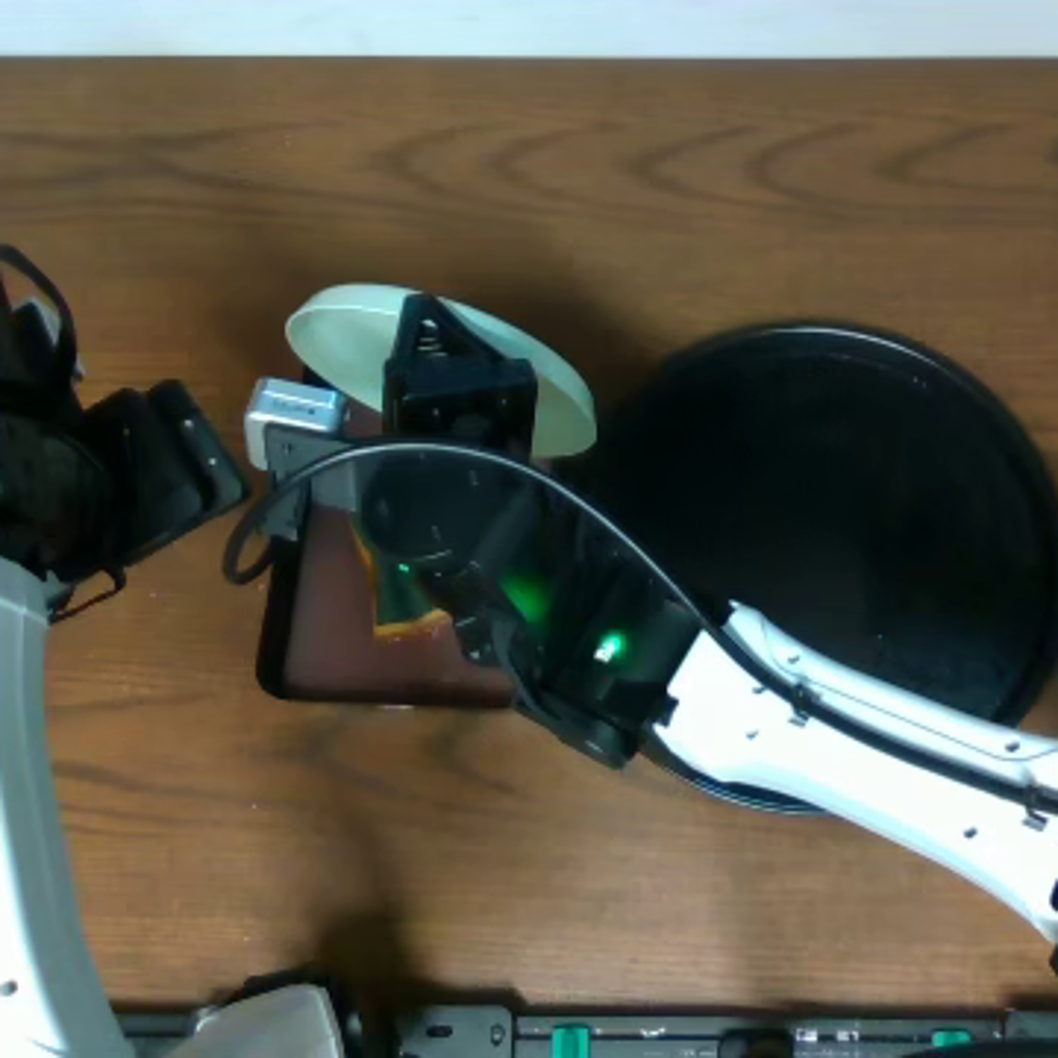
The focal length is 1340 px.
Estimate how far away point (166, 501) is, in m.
0.608
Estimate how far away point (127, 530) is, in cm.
60.3
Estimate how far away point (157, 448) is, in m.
0.608
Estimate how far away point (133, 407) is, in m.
0.608
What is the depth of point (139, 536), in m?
0.608
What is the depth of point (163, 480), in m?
0.608
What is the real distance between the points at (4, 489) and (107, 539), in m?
0.143
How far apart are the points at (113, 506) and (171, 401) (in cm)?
7.5
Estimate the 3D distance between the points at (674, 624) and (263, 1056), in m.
0.267
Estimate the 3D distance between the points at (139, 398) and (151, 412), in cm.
0.9
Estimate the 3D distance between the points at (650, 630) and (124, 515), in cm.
24.1
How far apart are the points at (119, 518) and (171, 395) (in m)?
0.075
